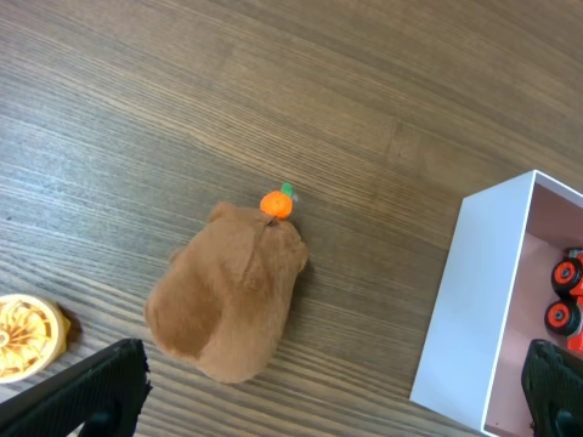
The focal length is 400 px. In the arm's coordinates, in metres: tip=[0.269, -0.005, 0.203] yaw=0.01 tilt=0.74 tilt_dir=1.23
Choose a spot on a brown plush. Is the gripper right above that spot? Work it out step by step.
Brown plush: pixel (219, 302)
Spot straight below the gripper: (260, 331)
Gap right in the picture ≈ -0.024 m
Gap up in the picture ≈ 0.016 m
Picture right, in the arm's axes = (cos(yaw), sin(yaw)) = (cos(0.01), sin(0.01)) = (1.000, 0.010)
Picture up, in the arm's axes = (-sin(yaw), cos(yaw)) = (-0.010, 1.000)
Move = gap right × picture right + gap up × picture up = -0.024 × (1.000, 0.010) + 0.016 × (-0.010, 1.000) = (-0.024, 0.016) m
Target = tip + move = (0.269, -0.005) + (-0.024, 0.016) = (0.245, 0.011) m
Length of the move = √((-0.024)² + 0.016²) = 0.029 m
Lined up (within 0.02 m)? 0.029 ≥ 0.02, so no
